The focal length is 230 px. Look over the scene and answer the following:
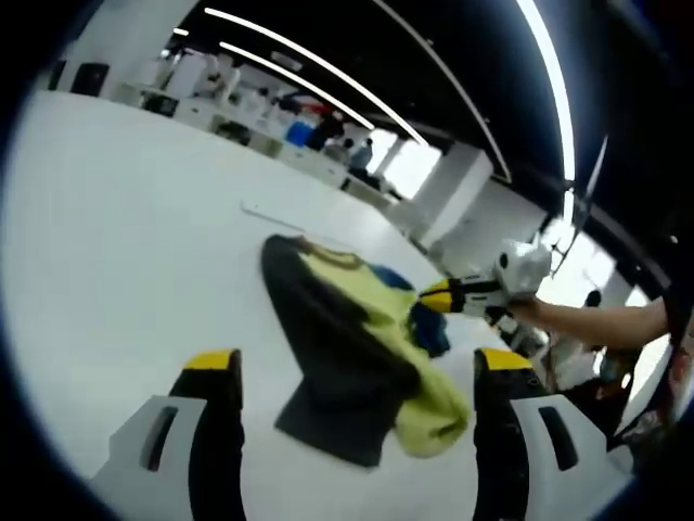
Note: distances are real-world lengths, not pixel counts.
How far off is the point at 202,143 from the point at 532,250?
2.704 feet

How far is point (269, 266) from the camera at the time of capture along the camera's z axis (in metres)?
0.26

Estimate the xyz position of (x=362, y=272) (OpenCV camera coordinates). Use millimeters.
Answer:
(12, 33, 422)

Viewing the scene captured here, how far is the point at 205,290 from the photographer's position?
0.612ft

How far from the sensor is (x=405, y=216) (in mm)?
2678

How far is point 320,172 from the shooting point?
230.9 cm

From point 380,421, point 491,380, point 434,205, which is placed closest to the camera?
point 491,380

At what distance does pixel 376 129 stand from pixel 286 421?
265.27 inches

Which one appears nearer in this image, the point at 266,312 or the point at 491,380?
the point at 491,380

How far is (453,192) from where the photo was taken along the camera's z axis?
12.781 feet

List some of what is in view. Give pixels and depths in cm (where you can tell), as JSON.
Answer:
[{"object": "white table", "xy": [118, 250]}, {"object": "garment", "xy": [358, 353], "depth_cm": 20.4}]

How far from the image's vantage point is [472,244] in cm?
428.6

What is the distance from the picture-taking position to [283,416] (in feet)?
0.44

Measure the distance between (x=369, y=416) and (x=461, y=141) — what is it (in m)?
5.08

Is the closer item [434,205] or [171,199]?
[171,199]

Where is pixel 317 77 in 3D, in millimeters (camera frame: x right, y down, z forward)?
(-1031, -4684, 4727)

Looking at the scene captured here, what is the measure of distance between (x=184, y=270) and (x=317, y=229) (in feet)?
1.04

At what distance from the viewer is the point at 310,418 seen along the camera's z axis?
0.470ft
